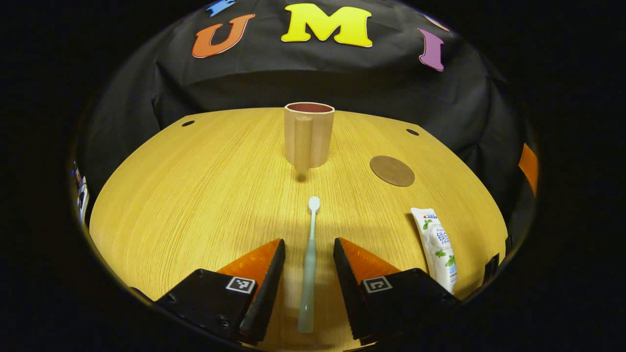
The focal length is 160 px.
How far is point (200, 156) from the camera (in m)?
0.252
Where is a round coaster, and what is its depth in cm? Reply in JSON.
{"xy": [390, 169], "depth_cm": 25.4}
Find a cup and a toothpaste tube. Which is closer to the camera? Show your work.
Cup: at (309, 130), depth ≈ 17.3 cm
Toothpaste tube: at (433, 236), depth ≈ 12.8 cm
Compare the depths: 12.8 < 17.3
Closer to the camera: toothpaste tube
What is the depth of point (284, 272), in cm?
12.4
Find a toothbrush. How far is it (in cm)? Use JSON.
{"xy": [309, 257], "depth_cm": 13.2}
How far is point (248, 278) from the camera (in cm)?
7.5
